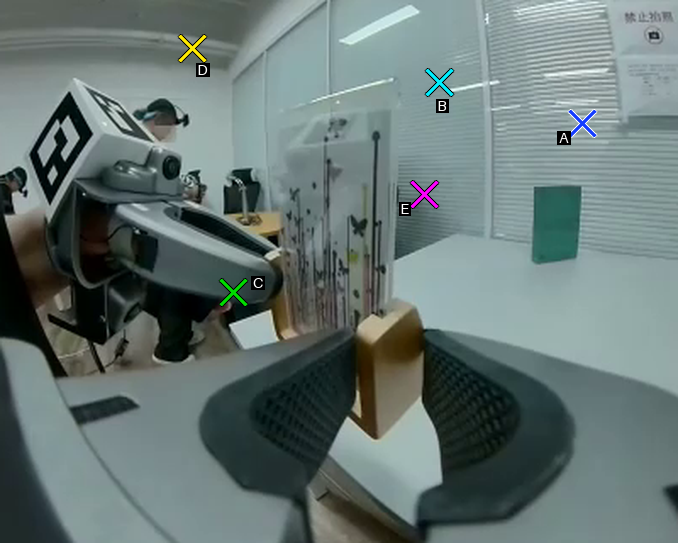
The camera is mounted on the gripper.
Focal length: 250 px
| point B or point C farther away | Point B. |
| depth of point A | 554 mm. |
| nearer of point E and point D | Point E. |
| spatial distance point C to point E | 1248 mm. |
